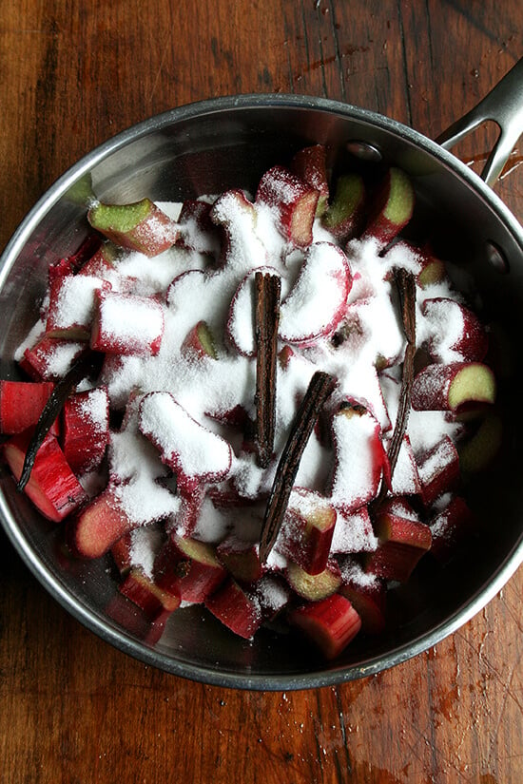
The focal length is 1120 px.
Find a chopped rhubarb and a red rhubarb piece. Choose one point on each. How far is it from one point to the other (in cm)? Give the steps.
Chopped rhubarb: at (356, 458), depth: about 50.7 cm
Red rhubarb piece: at (397, 544), depth: about 51.9 cm
Gap across the image: about 4.5 cm
Depth gap = 51.9 - 50.7 = 1.2 cm
Distance = sqrt(gap across the image^2 + depth gap^2) = sqrt(4.5^2 + 1.2^2) = 4.7 cm
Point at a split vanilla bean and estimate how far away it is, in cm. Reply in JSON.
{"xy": [407, 372], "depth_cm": 53.7}
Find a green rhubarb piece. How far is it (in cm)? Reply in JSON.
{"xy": [119, 216], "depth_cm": 53.3}
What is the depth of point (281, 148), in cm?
55.6
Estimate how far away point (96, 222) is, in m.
0.536
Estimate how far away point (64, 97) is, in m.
0.578
